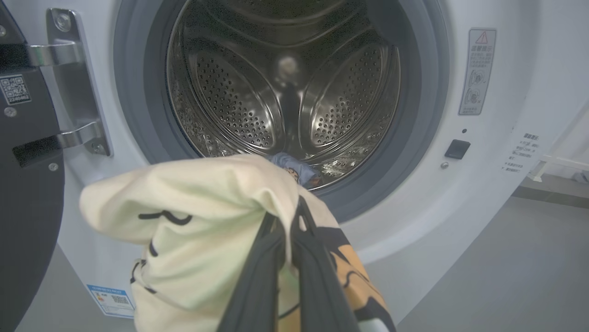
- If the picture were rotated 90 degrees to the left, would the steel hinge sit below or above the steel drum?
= below
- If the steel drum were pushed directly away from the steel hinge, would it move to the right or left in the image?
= right
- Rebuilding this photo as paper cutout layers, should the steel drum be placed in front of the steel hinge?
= no
